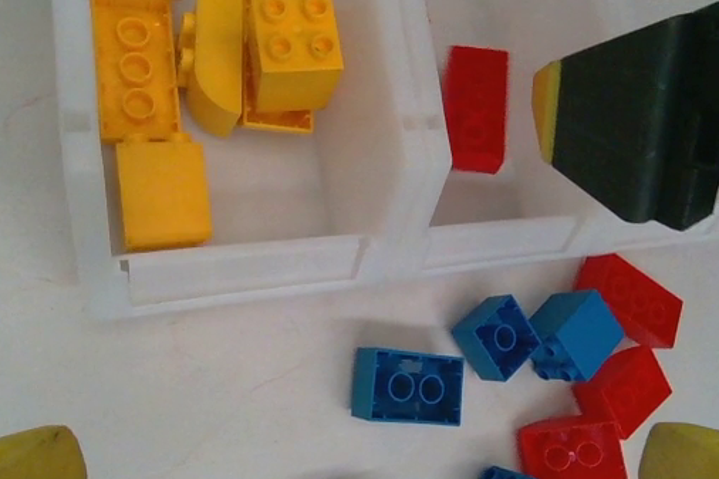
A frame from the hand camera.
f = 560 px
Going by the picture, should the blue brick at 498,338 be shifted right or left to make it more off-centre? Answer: Right.
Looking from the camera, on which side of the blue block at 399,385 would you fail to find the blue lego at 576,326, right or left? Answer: Left.
